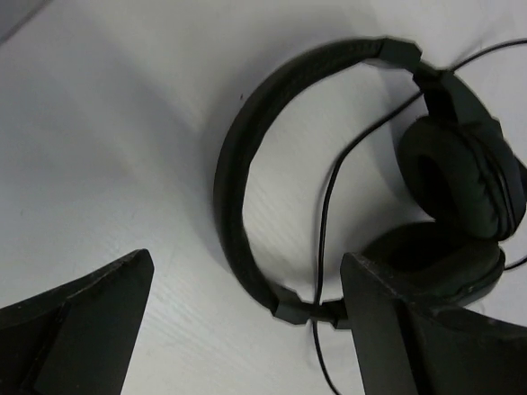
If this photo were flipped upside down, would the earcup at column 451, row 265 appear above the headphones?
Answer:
Yes.
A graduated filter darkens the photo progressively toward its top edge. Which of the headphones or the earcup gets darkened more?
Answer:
The headphones.
